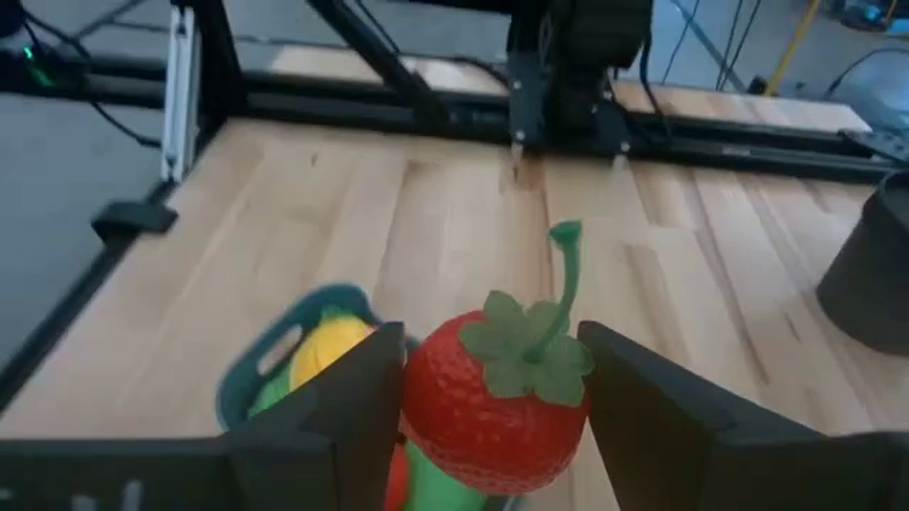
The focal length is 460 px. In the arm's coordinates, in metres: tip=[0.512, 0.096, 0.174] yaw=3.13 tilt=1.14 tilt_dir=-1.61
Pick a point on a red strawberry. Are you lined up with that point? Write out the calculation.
Red strawberry: at (497, 398)
Spot straight below the gripper: (495, 336)
Gap right in the image ≈ -0.002 m
Gap up in the image ≈ -0.020 m
Image right, in the arm's axes = (cos(yaw), sin(yaw)) = (cos(3.13), sin(3.13)) = (-1.000, 0.012)
Image up, in the arm's axes = (-sin(yaw), cos(yaw)) = (-0.012, -1.000)
Move = gap right · image right + gap up · image up = -0.002 · (-1.000, 0.012) + (-0.020) · (-0.012, -1.000) = (0.002, 0.020) m
New position = tip + move = (0.512, 0.096) + (0.002, 0.020) = (0.514, 0.116) m
Distance to move = √(0.002² + 0.020²) = 0.02010 m
Lined up (within 0.02 m)? 0.02010 ≥ 0.02, so no
